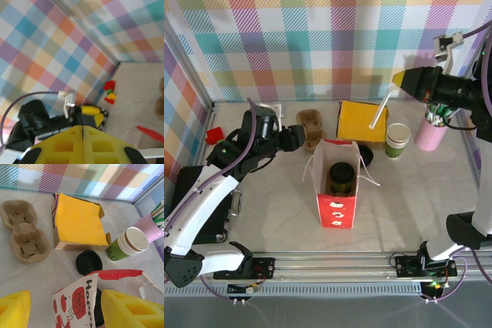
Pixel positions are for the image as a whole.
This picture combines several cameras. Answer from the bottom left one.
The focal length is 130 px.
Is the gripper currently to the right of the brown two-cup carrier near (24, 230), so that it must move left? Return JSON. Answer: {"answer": true}
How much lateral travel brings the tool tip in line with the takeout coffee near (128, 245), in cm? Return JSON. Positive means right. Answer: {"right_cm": 20.2}
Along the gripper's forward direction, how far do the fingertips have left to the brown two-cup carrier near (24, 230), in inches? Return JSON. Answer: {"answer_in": 12.0}
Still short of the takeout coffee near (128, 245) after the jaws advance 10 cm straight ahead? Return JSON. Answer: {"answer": true}
